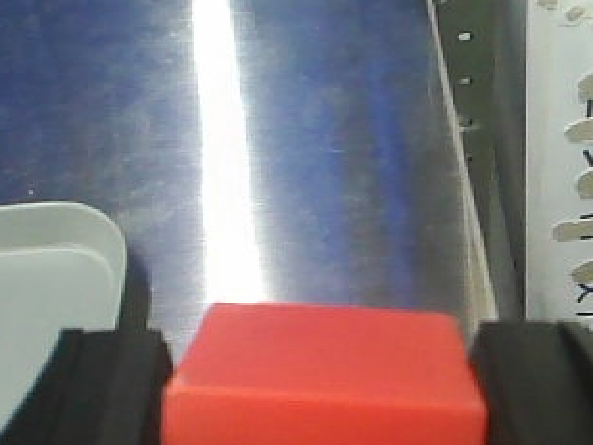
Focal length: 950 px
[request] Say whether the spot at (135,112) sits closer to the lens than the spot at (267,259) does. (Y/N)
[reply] N
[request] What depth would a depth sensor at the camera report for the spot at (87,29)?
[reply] ~46.3 cm
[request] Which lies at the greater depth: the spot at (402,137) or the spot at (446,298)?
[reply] the spot at (402,137)
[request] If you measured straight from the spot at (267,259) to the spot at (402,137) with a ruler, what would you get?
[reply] ~7.9 cm
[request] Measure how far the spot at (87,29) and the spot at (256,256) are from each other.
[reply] ~17.4 cm
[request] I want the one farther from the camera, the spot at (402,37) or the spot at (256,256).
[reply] the spot at (402,37)
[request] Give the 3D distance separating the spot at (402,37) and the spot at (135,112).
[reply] ~12.4 cm
